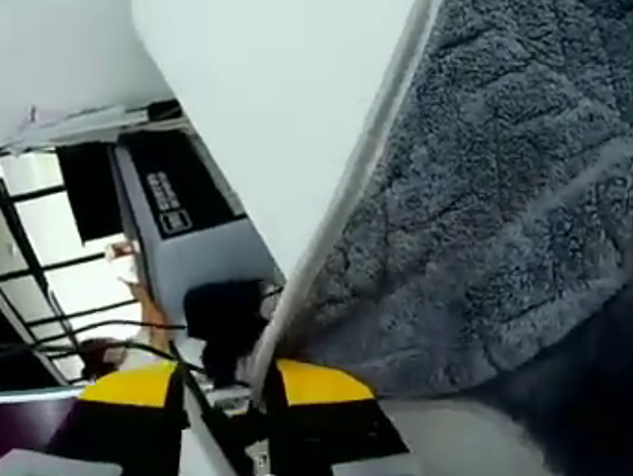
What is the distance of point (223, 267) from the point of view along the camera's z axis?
2.079 meters

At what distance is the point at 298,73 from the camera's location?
0.795 feet

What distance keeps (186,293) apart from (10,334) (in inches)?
127.11

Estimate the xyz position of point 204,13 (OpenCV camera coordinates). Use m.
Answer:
(-0.106, -0.230, 0.344)

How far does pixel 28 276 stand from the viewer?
3488mm

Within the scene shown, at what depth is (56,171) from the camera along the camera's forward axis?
9.499 ft

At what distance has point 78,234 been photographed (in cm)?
318.7

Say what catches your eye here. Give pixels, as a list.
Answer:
- towel (585, 121)

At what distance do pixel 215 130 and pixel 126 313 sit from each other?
15.401ft

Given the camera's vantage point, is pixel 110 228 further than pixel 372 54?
Yes

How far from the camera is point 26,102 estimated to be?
70.23 inches

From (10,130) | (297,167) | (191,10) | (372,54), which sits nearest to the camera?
(372,54)

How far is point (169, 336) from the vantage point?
2062 millimetres

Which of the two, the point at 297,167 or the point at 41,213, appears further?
the point at 41,213

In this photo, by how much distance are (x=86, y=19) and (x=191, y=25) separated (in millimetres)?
2028

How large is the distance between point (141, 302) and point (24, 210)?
1.974 meters

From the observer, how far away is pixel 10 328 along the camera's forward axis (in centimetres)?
346.6

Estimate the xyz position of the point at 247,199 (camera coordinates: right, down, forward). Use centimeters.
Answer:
(-6.9, -3.9, 38.6)
